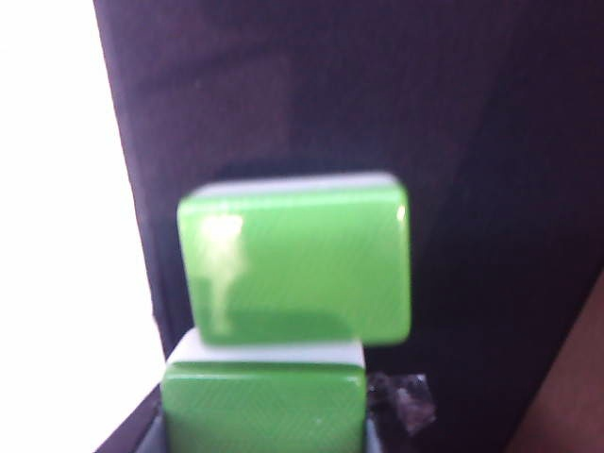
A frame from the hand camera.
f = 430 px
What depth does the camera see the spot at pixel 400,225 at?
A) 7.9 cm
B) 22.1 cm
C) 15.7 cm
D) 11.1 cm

A

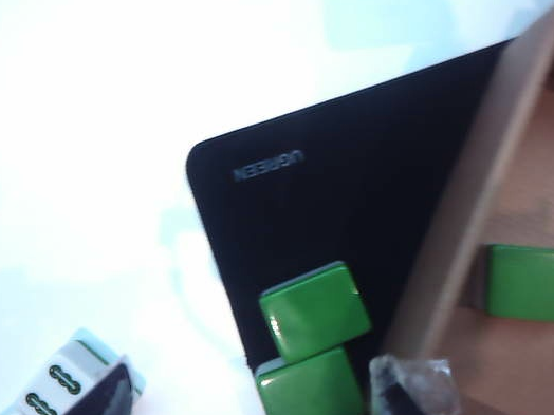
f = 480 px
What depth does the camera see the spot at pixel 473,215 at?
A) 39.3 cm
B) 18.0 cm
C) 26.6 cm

B

